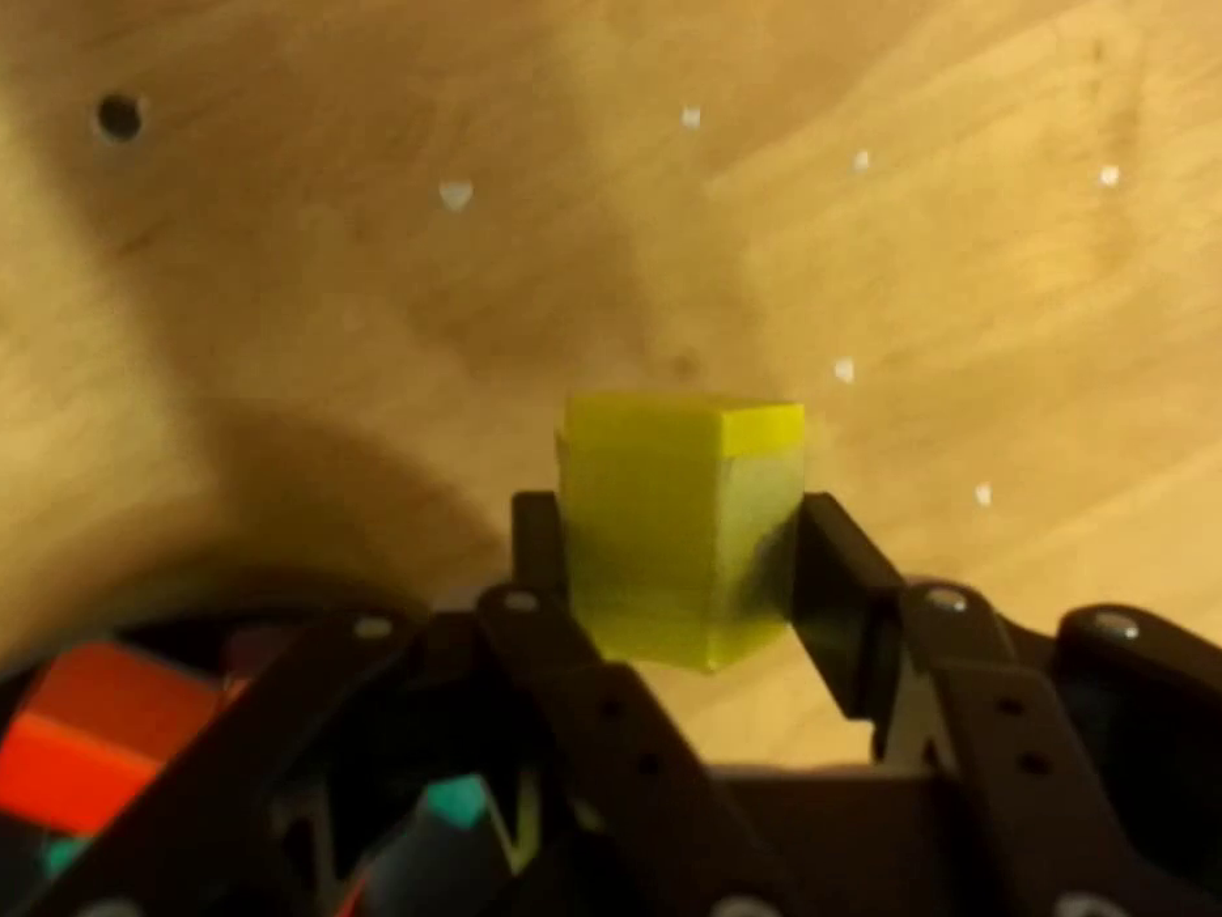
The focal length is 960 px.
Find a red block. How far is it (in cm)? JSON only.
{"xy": [113, 710], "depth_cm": 20.6}
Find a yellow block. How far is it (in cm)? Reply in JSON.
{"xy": [677, 462], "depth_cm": 15.1}
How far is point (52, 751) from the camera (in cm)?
19.9
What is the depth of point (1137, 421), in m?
0.307
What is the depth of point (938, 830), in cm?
8.8
